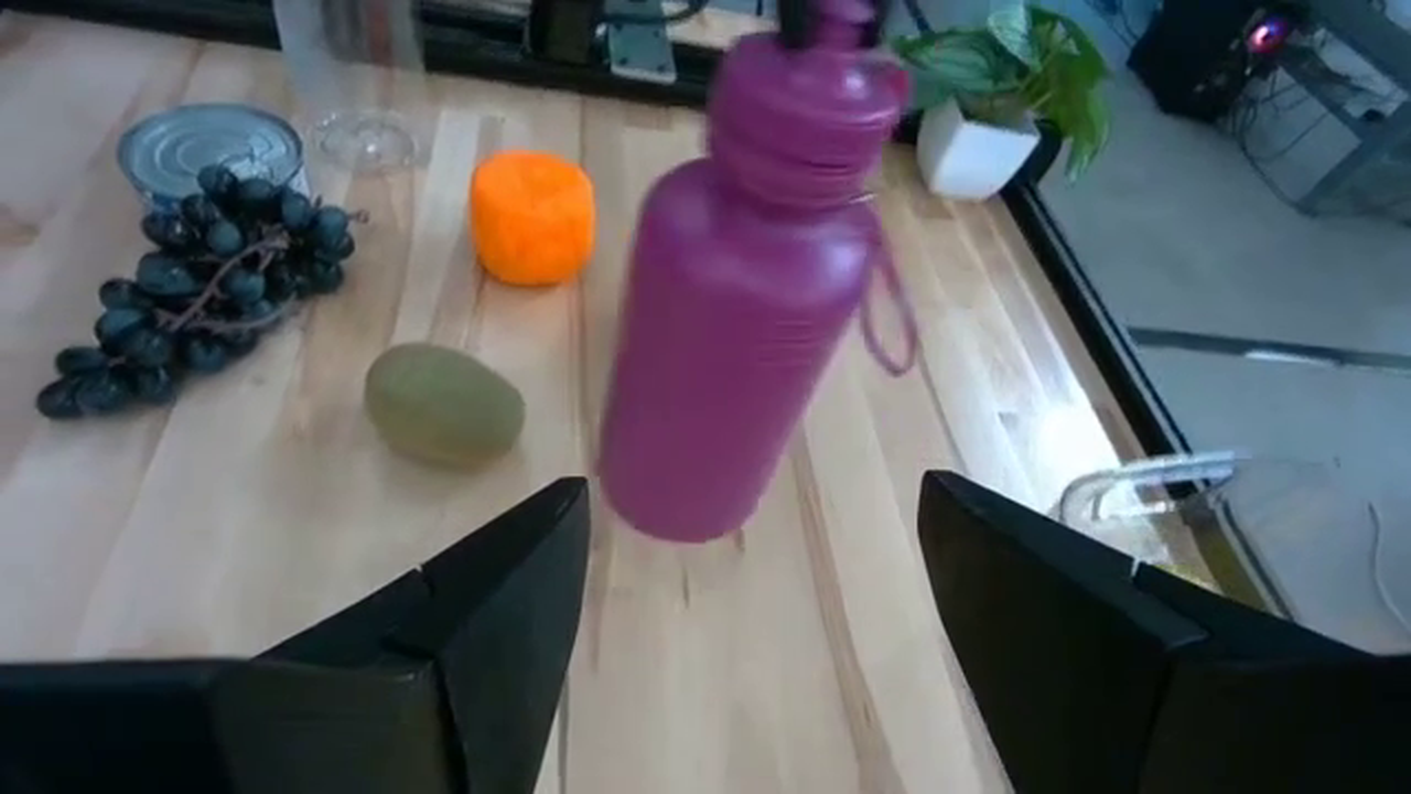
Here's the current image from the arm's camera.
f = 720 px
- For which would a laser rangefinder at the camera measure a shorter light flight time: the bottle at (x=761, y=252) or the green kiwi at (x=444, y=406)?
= the bottle
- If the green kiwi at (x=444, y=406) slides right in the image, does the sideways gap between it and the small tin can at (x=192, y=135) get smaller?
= no
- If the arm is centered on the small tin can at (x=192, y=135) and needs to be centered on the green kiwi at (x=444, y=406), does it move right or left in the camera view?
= right
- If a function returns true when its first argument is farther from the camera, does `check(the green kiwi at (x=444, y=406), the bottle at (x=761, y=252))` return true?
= yes
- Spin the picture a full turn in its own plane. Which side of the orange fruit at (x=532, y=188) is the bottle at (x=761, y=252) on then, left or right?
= right
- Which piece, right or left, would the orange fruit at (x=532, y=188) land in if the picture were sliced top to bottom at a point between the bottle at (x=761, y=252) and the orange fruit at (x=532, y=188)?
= left
